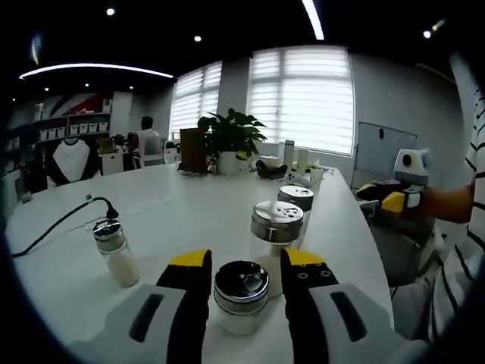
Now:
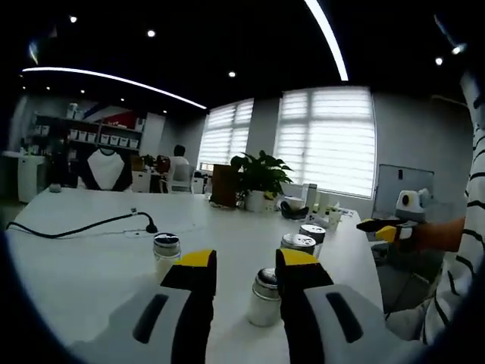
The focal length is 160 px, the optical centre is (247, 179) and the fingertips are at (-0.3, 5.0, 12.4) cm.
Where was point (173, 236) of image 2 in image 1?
[115, 223]
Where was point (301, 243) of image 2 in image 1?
[284, 215]
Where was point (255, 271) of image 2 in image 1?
[232, 248]
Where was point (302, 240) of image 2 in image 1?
[283, 210]
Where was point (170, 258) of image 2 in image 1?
[116, 253]
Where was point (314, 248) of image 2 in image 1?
[302, 221]
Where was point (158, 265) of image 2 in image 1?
[108, 262]
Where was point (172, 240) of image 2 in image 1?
[113, 229]
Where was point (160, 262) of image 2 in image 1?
[109, 259]
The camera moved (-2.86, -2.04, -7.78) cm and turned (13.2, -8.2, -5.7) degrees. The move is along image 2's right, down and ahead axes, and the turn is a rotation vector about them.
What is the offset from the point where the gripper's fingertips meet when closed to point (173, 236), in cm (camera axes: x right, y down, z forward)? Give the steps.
Match in image 1: (115, 223)
Lens distortion: too large to triangulate
Depth ≈ 23.0 cm
Right of the camera ≈ -12.2 cm
Down from the camera ≈ 9.3 cm
From the fingertips = (right, down, depth) - fingertips = (-12.2, 9.3, 23.0) - (-0.3, 5.0, 12.4) = (-11.9, 4.3, 10.6) cm
If I closed now, would that point be between the fingertips? no
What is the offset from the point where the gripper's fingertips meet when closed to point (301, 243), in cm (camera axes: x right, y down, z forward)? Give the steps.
Match in image 1: (284, 215)
Lens distortion: too large to triangulate
Depth ≈ 20.7 cm
Right of the camera ≈ 7.8 cm
Down from the camera ≈ 9.0 cm
From the fingertips = (right, down, depth) - fingertips = (7.8, 9.0, 20.7) - (-0.3, 5.0, 12.4) = (8.1, 4.0, 8.3) cm
If I closed now, would that point be between the fingertips? no
